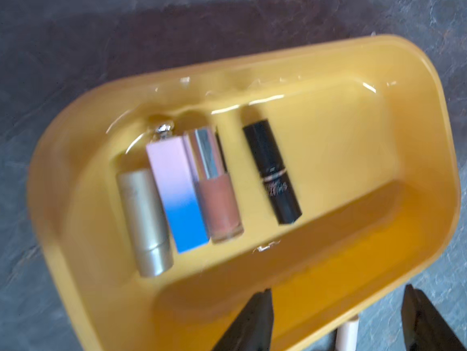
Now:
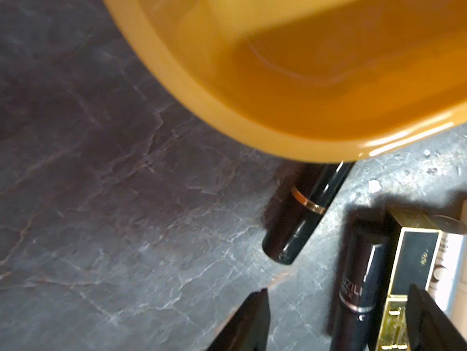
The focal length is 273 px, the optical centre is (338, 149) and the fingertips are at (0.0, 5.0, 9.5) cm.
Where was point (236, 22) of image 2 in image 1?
[157, 283]
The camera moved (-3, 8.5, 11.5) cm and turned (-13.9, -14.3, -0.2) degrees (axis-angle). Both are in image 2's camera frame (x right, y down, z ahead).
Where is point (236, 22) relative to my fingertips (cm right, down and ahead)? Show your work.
Match in image 1: (157, 283)
Lens distortion: small, but non-square pixels can throw off triangulation
Estimated depth ≈ 11.2 cm
Right of the camera ≈ -4.2 cm
Down from the camera ≈ -4.9 cm
From the fingertips = (right, down, depth) − fingertips = (-4.2, -4.9, 11.2) − (0.0, 5.0, 9.5) = (-4.2, -9.9, 1.7) cm
Is that point where the fingertips would close? no
